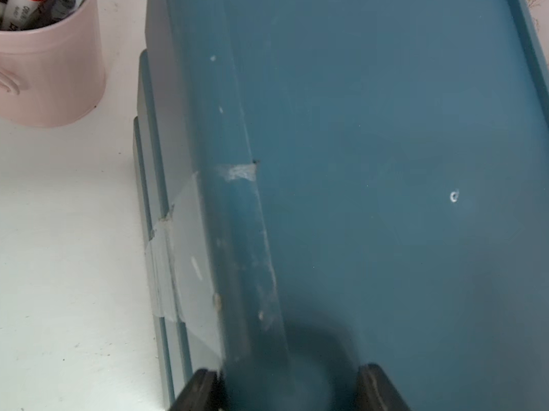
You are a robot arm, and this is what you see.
The end effector points straight at the pen cup after shifting 16 cm to the left and 5 cm up.
Moving straight along its axis, the tool tip reaches the level of the pen cup after 15 cm.
